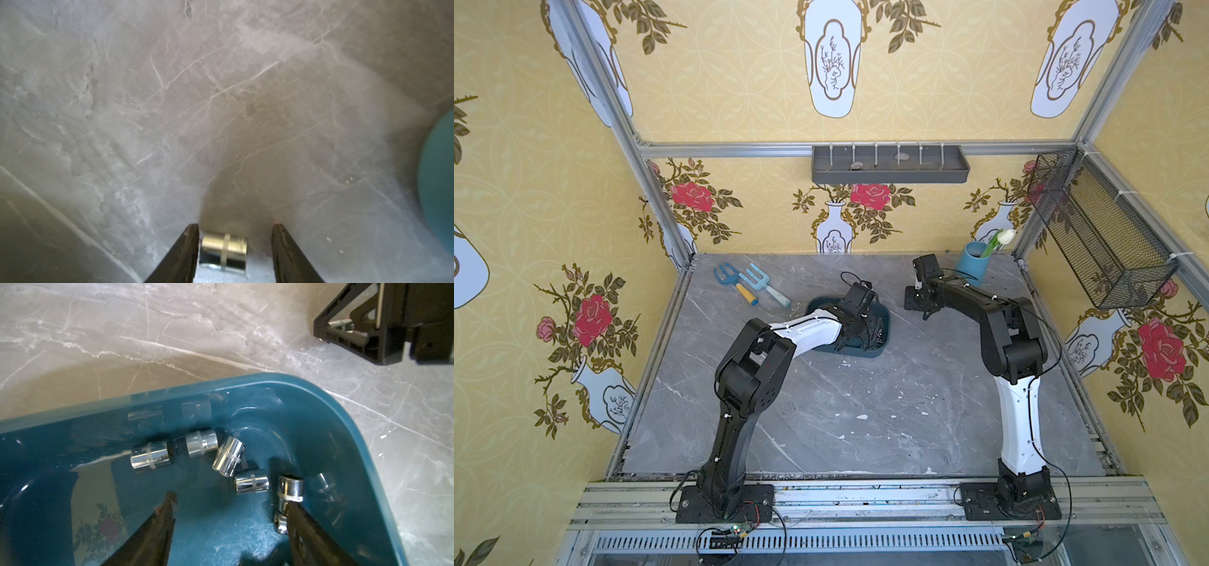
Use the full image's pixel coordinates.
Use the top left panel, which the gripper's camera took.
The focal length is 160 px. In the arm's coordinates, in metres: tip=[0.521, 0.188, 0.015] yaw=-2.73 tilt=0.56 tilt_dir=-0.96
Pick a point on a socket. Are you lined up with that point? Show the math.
Socket: pixel (223, 249)
Spot straight below the gripper: (232, 229)
Error right in the picture ≈ -0.004 m
Error up in the picture ≈ -0.007 m
Picture right, in the arm's axes = (cos(yaw), sin(yaw)) = (cos(-2.73), sin(-2.73)) = (-0.916, -0.400)
Picture up, in the arm's axes = (-sin(yaw), cos(yaw)) = (0.400, -0.916)
Move = error right × picture right + error up × picture up = -0.004 × (-0.916, -0.400) + (-0.007) × (0.400, -0.916) = (0.001, 0.008) m
Target = tip + move = (0.521, 0.188) + (0.001, 0.008) = (0.522, 0.196) m
Length of the move = √(0.001² + 0.008²) = 0.008 m
Lined up (within 0.02 m)? 0.008 < 0.02, so yes
